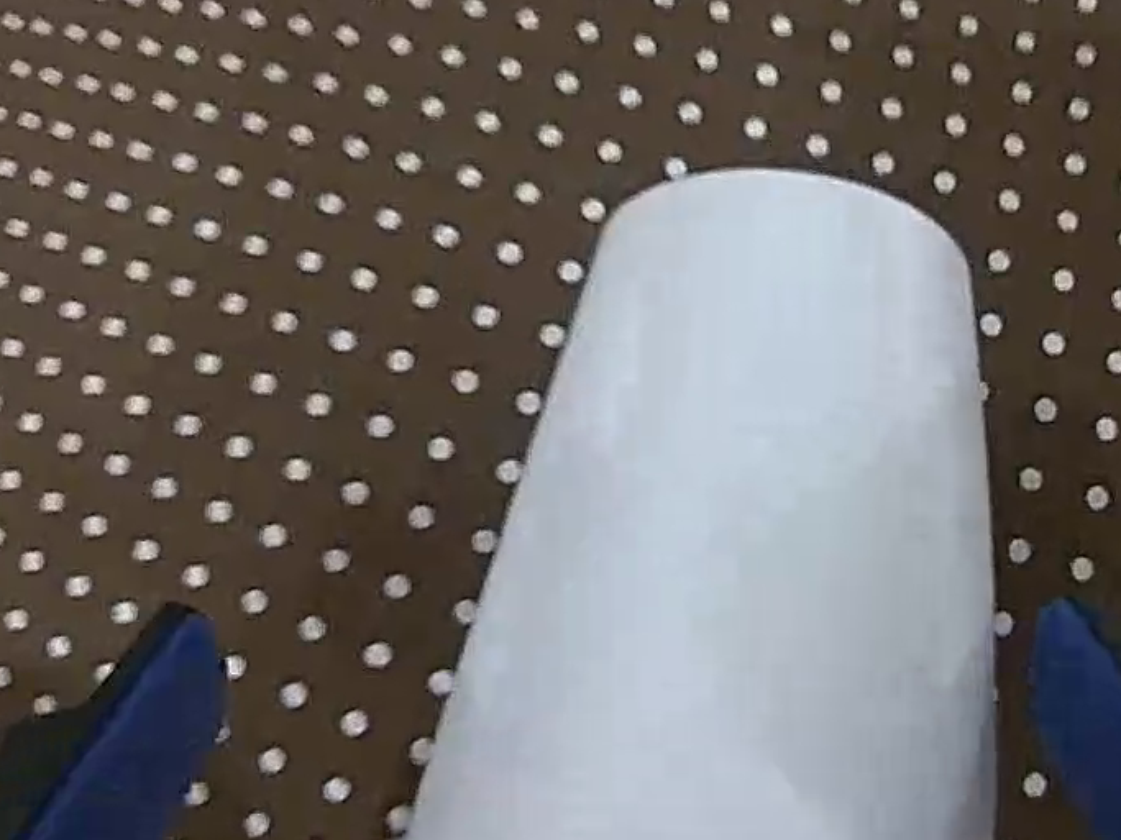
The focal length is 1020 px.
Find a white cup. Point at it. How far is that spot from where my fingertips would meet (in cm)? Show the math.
Where the fingertips would meet: pixel (613, 592), depth ≈ 13.1 cm
White cup: pixel (716, 735), depth ≈ 8.8 cm
Forward = object depth - fingertip depth = 8.8 - 13.1 = -4.3 cm
Right of the fingertips ≈ 1.0 cm
Down from the fingertips ≈ 0.3 cm
Total distance = √(forward² + right² + down²) = √((-4.3)² + 1.0² + 0.3²) = 4.4 cm
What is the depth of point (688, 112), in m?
0.181
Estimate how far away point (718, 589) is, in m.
0.095
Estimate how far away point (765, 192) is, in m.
0.121
